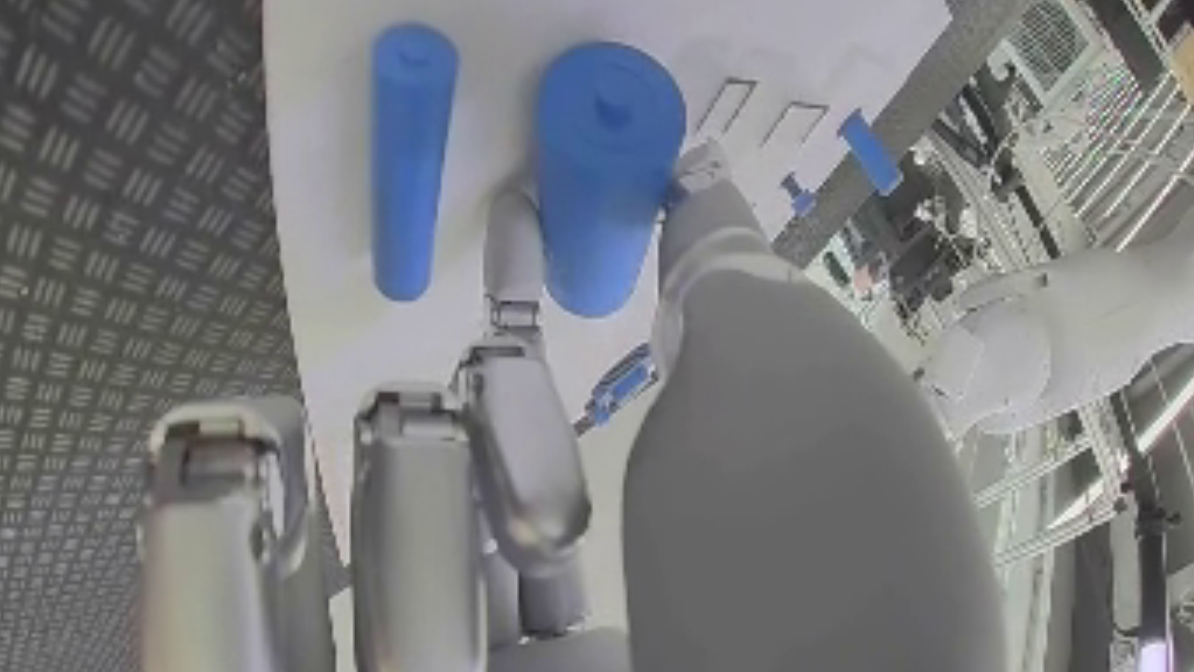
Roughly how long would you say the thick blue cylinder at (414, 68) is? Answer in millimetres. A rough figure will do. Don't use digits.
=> fifty millimetres
